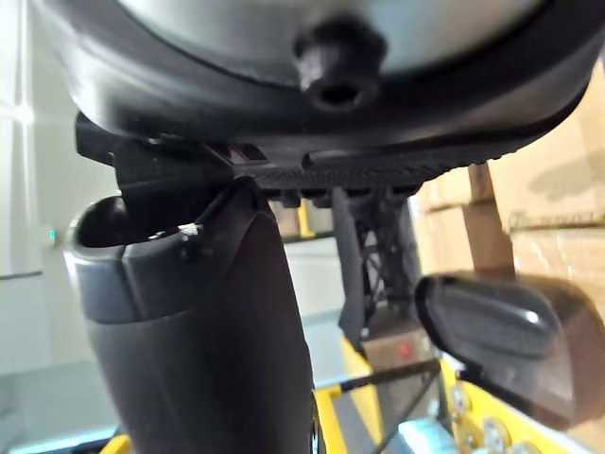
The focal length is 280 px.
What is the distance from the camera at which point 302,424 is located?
81 millimetres

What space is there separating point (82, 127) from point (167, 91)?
3.3cm

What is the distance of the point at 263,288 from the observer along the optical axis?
69 mm

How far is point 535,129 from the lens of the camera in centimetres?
6.3

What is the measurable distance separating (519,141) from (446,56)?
0.033 metres

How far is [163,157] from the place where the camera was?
6.2cm

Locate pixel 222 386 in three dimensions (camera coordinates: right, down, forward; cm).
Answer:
(-1.8, 3.3, 6.0)

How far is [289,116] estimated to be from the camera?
5.3 centimetres

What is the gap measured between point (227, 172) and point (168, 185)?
0.013 metres

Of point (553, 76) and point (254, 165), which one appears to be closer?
point (553, 76)

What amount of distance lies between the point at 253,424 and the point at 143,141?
68 millimetres

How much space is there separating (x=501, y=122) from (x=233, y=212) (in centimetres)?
5.9

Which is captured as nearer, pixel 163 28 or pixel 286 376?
pixel 163 28

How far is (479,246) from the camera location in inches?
13.49

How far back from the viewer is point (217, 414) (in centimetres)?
6.1

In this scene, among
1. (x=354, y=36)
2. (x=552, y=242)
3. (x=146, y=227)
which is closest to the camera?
(x=354, y=36)

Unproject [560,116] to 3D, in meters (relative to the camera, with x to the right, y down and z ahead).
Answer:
(0.055, -0.025, 0.062)

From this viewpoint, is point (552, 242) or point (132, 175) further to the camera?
point (552, 242)

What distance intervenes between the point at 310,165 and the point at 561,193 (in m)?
0.277

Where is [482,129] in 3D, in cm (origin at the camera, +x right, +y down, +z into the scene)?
(3.7, -2.2, 6.0)

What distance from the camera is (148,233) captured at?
0.207 ft

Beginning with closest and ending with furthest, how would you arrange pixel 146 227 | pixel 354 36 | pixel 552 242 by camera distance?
pixel 354 36, pixel 146 227, pixel 552 242

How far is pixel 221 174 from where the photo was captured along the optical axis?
6.6cm
